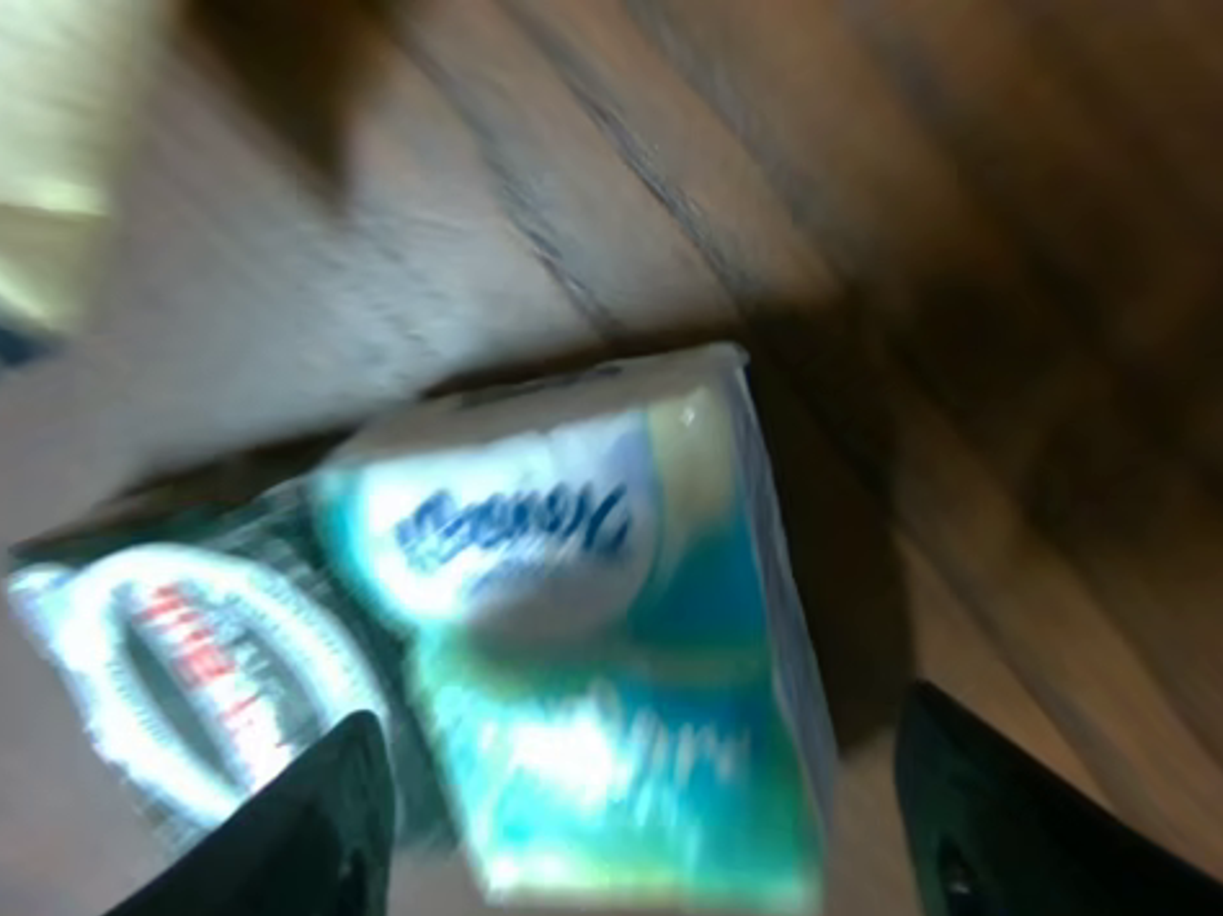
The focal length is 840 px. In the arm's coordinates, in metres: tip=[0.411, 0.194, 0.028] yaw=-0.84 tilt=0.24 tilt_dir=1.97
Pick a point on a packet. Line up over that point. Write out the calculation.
Packet: pixel (550, 525)
Going straight down, the gripper lands at: (632, 727)
Offset right in the image ≈ -0.011 m
Offset up in the image ≈ 0.024 m
Image right, in the arm's axes = (cos(yaw), sin(yaw)) = (cos(-0.84), sin(-0.84)) = (0.667, -0.745)
Image up, in the arm's axes = (-sin(yaw), cos(yaw)) = (0.745, 0.667)
Move = offset right × image right + offset up × image up = -0.011 × (0.667, -0.745) + 0.024 × (0.745, 0.667) = (0.011, 0.024) m
Target = tip + move = (0.411, 0.194) + (0.011, 0.024) = (0.422, 0.218) m
Length of the move = √(0.011² + 0.024²) = 0.026 m
Lined up to begin with (within 0.02 m)? 0.026 ≥ 0.02, so no
